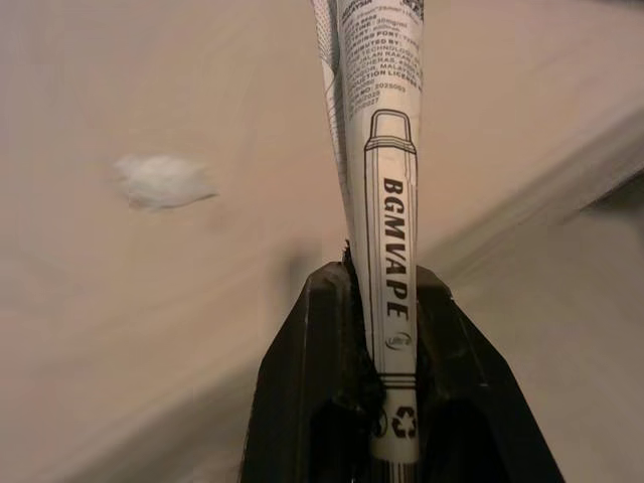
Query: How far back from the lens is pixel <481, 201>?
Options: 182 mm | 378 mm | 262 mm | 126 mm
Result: 378 mm
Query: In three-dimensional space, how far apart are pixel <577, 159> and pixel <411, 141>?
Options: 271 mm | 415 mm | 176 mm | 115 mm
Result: 415 mm
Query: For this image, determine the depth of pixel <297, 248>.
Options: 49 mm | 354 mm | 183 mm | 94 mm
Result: 354 mm
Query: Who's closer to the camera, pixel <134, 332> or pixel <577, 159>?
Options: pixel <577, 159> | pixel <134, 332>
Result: pixel <134, 332>
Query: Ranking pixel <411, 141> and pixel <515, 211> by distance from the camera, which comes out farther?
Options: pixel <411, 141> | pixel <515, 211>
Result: pixel <515, 211>
